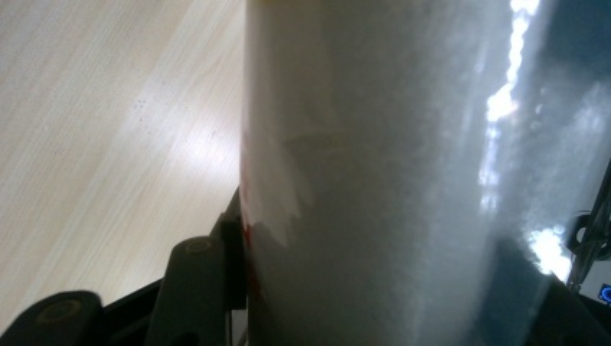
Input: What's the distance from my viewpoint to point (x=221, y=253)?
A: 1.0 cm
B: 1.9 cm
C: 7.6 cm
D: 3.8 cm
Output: C
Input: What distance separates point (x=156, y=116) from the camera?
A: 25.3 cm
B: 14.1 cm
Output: A
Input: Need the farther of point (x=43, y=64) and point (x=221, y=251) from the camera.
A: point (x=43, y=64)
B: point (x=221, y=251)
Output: A
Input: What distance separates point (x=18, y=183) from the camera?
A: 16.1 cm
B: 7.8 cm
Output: A
